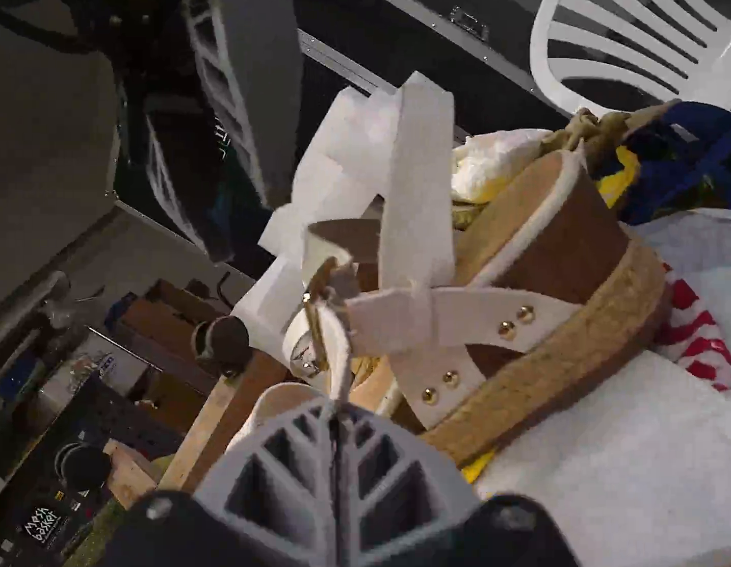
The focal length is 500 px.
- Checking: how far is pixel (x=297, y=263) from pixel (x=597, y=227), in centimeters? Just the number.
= 105.3
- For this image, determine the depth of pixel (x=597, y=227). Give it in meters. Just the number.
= 0.164
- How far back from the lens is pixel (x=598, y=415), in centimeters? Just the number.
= 15.8
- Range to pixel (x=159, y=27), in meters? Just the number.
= 0.181
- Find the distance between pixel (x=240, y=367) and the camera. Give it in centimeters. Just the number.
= 43.5
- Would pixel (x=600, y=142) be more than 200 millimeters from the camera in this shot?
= Yes.
